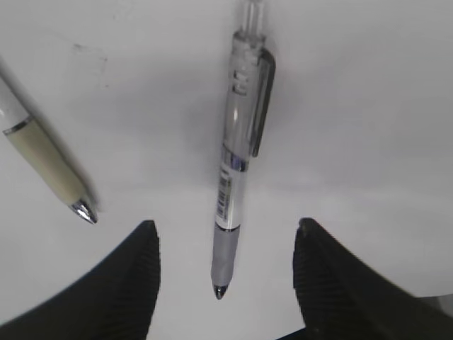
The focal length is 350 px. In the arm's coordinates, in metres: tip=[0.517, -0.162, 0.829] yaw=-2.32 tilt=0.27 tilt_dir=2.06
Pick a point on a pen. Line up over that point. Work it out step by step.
Pen: at (19, 125)
Going straight down, the gripper lands at: (229, 178)
Error right in the picture ≈ -0.081 m
Error up in the picture ≈ 0.020 m
Picture right, in the arm's axes = (cos(yaw), sin(yaw)) = (cos(-2.32), sin(-2.32)) = (-0.681, -0.732)
Picture up, in the arm's axes = (-sin(yaw), cos(yaw)) = (0.732, -0.681)
Move = error right × picture right + error up × picture up = -0.081 × (-0.681, -0.732) + 0.020 × (0.732, -0.681) = (0.070, 0.046) m
Target = tip + move = (0.517, -0.162) + (0.070, 0.046) = (0.587, -0.116) m
Length of the move = √(0.070² + 0.046²) = 0.084 m
Already lined up (within 0.02 m)? 0.084 ≥ 0.02, so no
